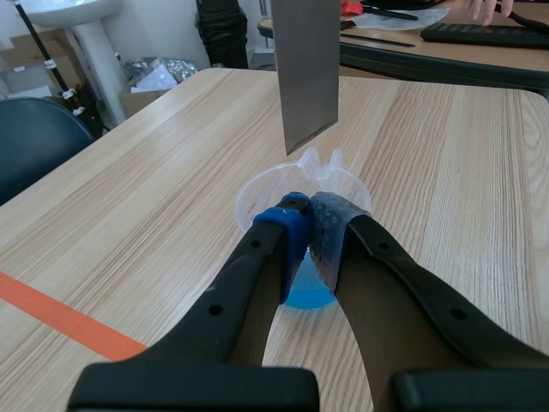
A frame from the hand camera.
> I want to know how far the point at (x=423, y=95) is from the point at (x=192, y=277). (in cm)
43.5 centimetres
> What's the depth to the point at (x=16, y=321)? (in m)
0.290 metres
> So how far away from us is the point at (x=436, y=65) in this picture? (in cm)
56.1 centimetres
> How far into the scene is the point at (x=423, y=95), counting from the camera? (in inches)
20.2 inches
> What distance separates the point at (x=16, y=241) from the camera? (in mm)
369 millimetres
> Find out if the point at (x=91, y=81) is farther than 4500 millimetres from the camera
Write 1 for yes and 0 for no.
0
